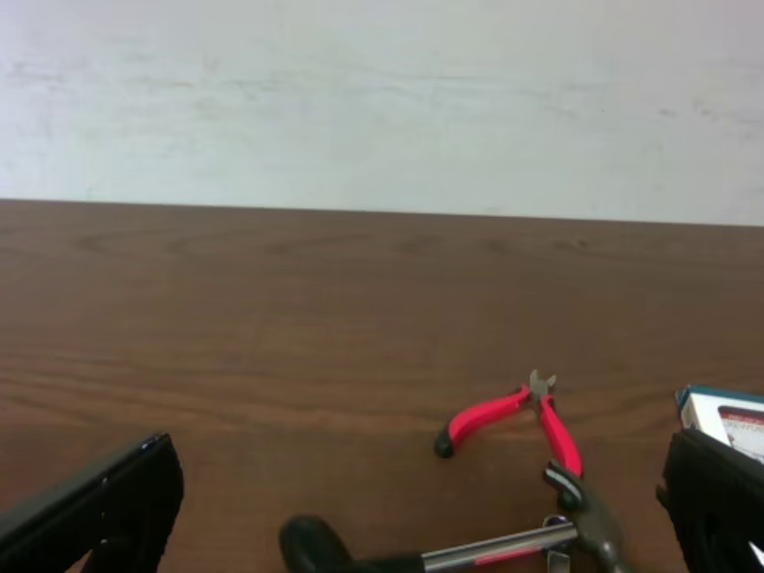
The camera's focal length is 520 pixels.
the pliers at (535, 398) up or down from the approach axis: down
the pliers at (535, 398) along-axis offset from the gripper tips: 21.3 cm
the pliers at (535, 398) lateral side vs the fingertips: right
